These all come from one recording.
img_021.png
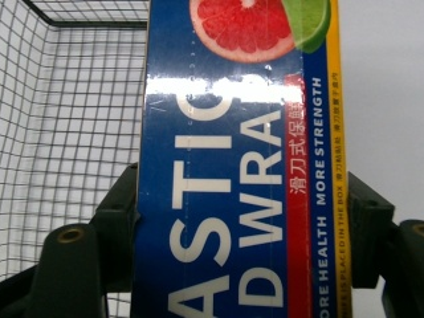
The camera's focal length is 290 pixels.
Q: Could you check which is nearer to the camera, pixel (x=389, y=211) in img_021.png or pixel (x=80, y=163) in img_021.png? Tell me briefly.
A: The closer one is pixel (x=389, y=211) in img_021.png.
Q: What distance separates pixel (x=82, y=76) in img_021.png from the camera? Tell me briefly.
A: I'd say 27.7 centimeters.
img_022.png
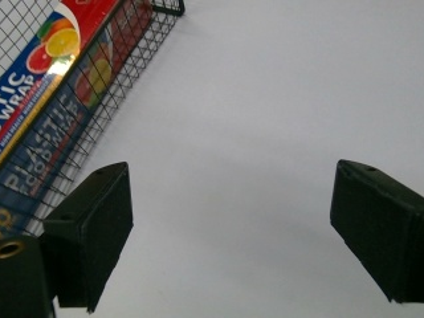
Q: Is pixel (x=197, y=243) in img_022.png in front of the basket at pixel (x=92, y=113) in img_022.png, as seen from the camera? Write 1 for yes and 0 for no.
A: 1
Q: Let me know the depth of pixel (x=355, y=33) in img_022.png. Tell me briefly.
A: Its depth is about 28.3 centimeters.
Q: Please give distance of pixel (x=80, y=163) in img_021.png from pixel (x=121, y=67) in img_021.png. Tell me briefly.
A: Looks like 10.0 centimeters.
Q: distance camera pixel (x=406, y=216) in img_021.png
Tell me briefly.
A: 23.2 centimeters.
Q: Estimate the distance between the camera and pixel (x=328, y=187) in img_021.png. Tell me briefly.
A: Approximately 7.4 centimeters.
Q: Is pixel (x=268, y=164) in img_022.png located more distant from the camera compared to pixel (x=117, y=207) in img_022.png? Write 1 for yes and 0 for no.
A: 1
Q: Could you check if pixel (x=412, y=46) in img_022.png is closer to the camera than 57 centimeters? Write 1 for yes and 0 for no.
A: 1
